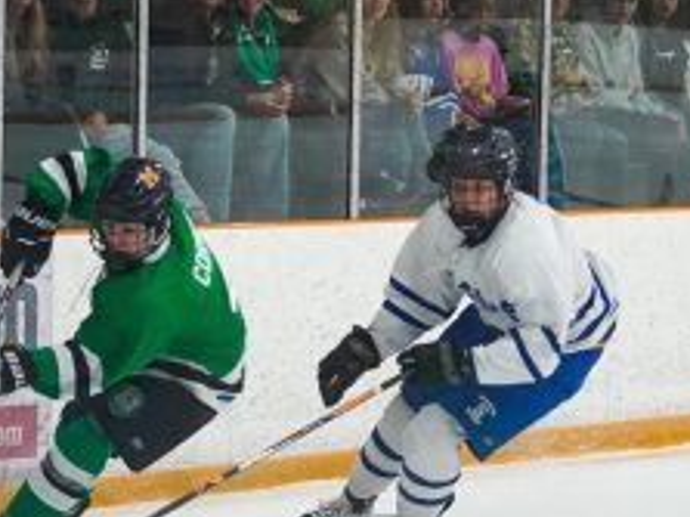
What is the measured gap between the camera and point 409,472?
1126 cm

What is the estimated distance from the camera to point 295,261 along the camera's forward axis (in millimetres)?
13704

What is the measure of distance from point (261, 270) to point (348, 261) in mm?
450

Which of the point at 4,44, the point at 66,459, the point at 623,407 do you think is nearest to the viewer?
the point at 66,459

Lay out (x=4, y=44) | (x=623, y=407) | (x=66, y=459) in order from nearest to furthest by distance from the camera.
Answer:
1. (x=66, y=459)
2. (x=4, y=44)
3. (x=623, y=407)

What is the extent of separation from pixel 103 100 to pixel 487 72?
82.3 inches

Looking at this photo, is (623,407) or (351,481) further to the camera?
(623,407)

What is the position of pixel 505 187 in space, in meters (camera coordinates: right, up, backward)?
(0.35, 0.15, -10.89)

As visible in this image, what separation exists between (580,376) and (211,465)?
87.4 inches

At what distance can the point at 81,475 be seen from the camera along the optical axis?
35.1ft

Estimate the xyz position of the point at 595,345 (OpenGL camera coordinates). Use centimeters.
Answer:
(57, -20, -1134)

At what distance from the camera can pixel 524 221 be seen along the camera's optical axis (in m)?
11.0

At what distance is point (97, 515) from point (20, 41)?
1.22 m

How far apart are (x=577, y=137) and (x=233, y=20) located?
6.33 ft

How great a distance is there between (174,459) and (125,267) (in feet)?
8.59

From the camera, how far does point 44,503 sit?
1070 cm

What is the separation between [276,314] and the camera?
1362 cm

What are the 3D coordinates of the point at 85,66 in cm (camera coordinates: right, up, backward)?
(-67, 50, -1293)

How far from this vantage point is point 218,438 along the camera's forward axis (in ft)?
43.8

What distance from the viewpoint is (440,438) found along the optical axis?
11176 millimetres

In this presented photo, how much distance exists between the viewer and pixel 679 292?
1542 centimetres

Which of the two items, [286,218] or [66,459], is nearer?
[66,459]
